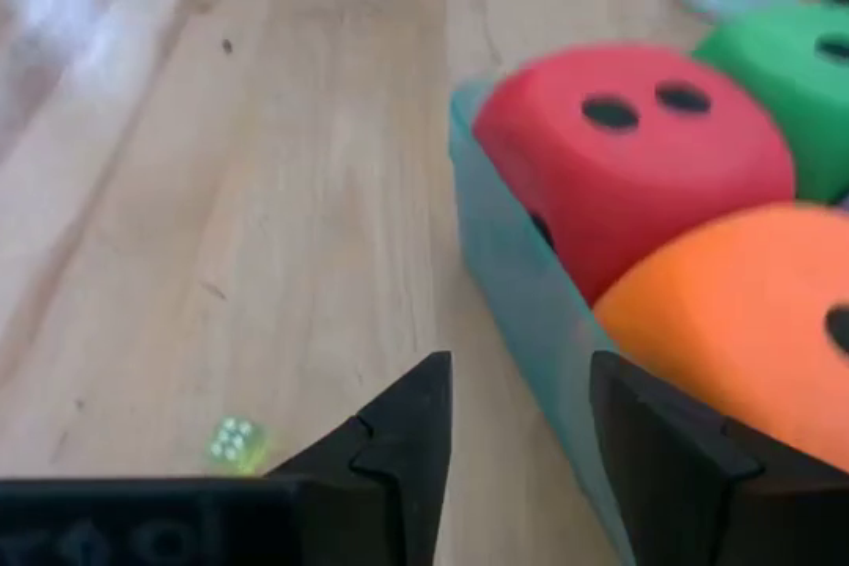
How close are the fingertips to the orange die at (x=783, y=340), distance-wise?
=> 5.6cm.
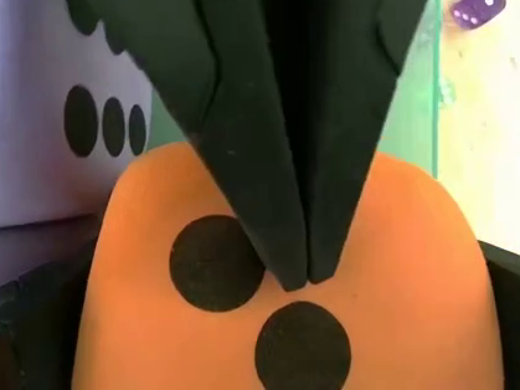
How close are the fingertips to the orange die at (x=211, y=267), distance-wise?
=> 3.7cm.
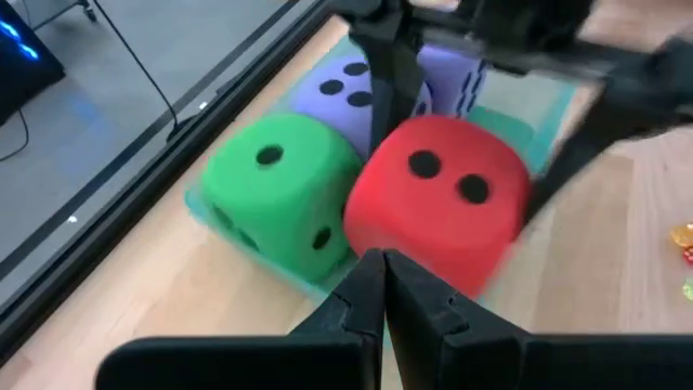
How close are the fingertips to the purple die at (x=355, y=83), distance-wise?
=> 15.6cm.
